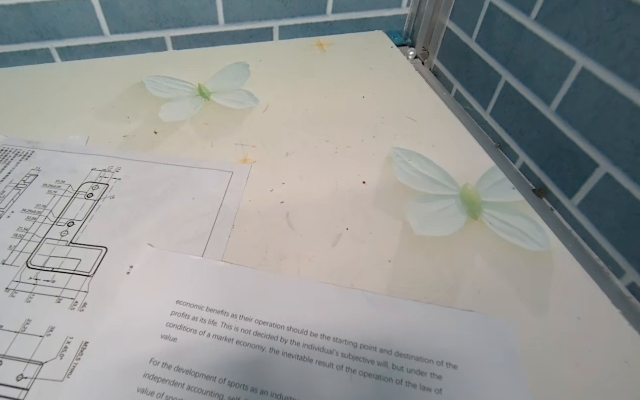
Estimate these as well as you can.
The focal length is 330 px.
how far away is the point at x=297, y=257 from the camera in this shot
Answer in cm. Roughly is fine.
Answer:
Depth: 20 cm.
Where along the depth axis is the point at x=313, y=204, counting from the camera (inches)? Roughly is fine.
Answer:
I'd estimate 9 in.
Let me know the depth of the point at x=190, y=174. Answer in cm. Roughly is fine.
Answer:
24 cm from the camera.
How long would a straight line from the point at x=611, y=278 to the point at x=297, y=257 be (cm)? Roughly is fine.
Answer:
Approximately 22 cm.
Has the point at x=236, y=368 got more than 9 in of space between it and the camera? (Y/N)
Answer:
N.
